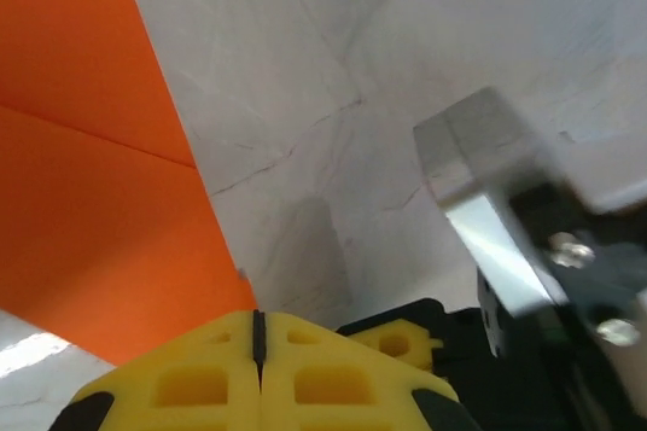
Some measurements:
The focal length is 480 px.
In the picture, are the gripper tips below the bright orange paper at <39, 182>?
Yes.
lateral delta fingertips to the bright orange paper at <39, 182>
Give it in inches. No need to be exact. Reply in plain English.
2 inches to the left, approximately.
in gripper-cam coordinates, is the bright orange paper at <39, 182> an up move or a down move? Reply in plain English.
In the picture, up.
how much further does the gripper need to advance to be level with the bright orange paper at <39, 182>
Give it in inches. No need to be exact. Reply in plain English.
1 inch in the pointing direction.
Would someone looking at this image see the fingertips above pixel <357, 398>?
Yes.
